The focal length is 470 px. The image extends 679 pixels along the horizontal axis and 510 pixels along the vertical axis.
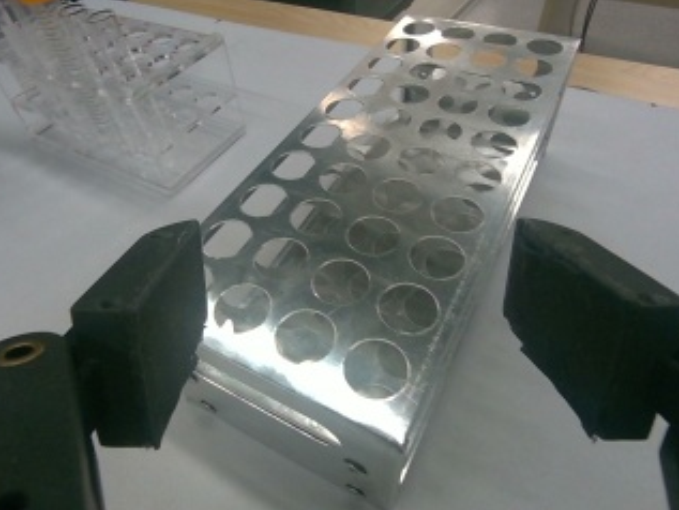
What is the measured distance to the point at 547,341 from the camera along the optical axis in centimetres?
8.8

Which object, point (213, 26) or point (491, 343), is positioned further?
point (213, 26)

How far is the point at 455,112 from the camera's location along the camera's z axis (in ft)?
0.708

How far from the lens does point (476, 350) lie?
0.220 m

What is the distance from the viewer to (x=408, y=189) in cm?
18.3

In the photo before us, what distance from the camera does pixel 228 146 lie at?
0.330 m

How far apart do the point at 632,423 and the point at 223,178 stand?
0.910 ft

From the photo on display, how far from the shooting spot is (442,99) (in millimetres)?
224

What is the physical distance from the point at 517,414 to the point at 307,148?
0.145 m

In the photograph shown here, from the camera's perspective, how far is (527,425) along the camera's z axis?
0.196m

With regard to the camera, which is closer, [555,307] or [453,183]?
[555,307]

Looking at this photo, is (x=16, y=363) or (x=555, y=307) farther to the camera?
(x=555, y=307)

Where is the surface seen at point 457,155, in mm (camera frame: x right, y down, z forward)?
(49, -41, 195)

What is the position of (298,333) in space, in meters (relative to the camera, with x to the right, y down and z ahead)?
(-0.013, 0.024, 0.144)

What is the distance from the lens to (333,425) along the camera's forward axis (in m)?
0.135

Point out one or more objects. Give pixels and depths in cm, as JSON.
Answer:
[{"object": "metal rack", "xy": [384, 245], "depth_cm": 16.5}]

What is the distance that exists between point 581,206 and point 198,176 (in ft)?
0.795

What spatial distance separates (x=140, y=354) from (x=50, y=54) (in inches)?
11.71
